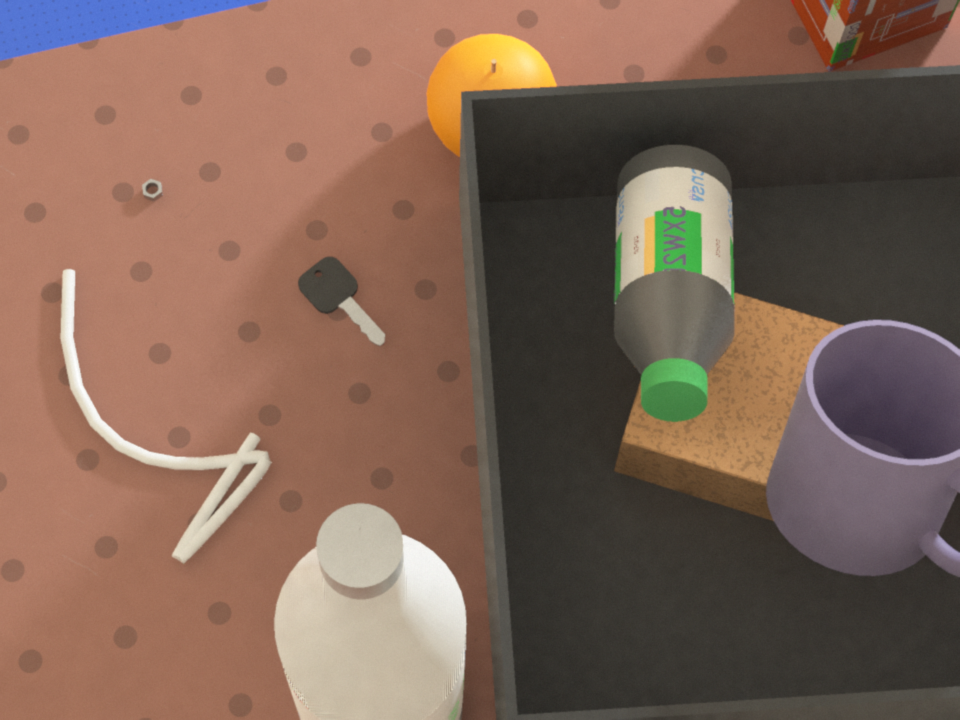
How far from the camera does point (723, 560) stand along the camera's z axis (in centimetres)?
103.4

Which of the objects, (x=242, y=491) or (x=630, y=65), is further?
(x=630, y=65)

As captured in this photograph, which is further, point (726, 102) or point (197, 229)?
point (197, 229)

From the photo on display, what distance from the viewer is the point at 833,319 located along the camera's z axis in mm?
1079

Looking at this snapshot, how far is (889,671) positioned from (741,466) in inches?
4.93

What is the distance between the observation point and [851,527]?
0.93 m

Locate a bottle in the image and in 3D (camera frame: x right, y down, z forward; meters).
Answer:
(371, 625), at (-0.040, 0.097, 0.772)

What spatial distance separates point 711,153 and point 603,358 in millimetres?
117

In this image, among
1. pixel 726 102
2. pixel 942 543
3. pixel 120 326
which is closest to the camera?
pixel 942 543

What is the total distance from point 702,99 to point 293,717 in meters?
0.35

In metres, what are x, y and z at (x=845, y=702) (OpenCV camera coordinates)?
(0.155, 0.145, 0.892)

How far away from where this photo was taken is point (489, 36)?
3.528 feet

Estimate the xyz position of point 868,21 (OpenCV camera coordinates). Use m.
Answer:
(0.201, -0.176, 1.091)

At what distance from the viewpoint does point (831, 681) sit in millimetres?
1014

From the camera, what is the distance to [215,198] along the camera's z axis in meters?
1.10

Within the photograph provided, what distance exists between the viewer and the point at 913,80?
100.1 cm

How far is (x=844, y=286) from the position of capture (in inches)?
42.74
